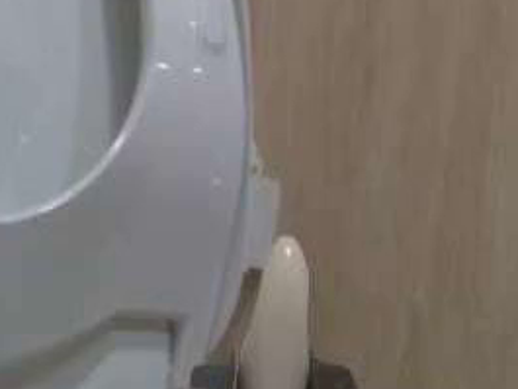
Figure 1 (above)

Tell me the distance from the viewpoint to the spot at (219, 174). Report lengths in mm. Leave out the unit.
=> 443
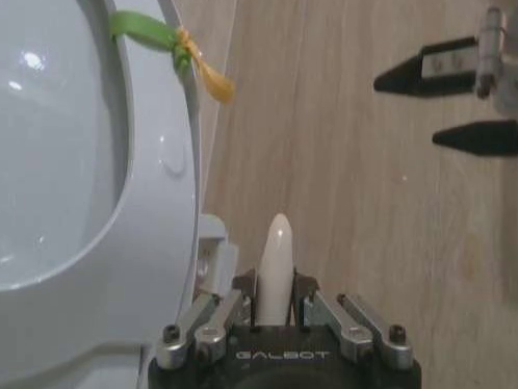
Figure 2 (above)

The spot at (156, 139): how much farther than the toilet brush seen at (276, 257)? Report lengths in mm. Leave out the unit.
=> 183
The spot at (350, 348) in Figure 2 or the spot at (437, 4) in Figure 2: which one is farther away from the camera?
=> spot at (437, 4) in Figure 2
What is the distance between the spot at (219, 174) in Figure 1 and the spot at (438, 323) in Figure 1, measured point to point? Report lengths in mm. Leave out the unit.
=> 325
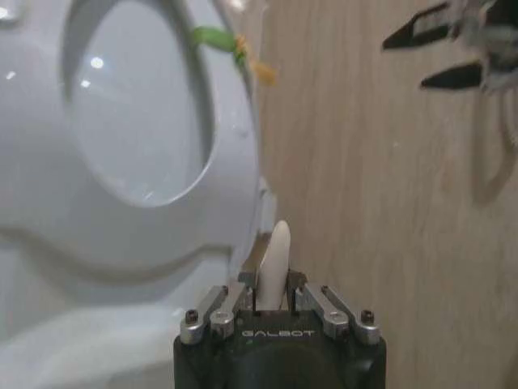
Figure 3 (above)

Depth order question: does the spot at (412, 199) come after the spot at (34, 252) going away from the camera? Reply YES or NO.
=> YES
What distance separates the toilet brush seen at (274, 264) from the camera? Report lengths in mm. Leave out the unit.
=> 191
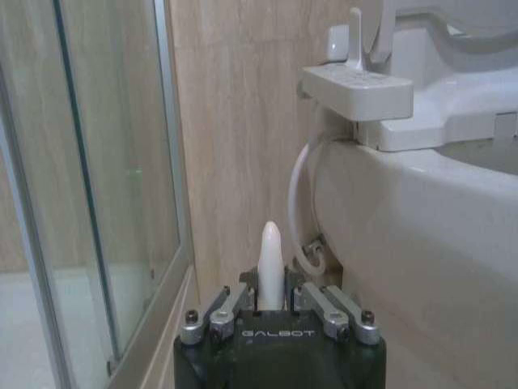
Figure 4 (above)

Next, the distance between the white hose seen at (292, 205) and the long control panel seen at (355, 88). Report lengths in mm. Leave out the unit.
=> 296
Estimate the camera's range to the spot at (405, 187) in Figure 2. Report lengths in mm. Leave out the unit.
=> 546
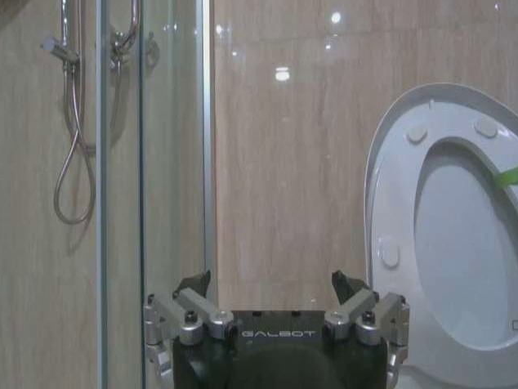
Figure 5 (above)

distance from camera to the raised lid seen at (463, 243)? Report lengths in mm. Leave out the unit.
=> 536
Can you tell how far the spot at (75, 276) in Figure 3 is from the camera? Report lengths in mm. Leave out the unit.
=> 314
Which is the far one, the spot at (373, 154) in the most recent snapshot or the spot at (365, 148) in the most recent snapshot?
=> spot at (365, 148) in the most recent snapshot
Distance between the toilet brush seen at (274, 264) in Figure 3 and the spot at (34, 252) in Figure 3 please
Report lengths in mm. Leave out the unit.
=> 269
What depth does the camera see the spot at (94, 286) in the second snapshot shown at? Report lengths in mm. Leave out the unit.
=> 315
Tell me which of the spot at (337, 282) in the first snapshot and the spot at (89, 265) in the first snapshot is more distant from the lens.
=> spot at (337, 282) in the first snapshot
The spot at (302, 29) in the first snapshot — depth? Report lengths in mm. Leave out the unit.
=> 847
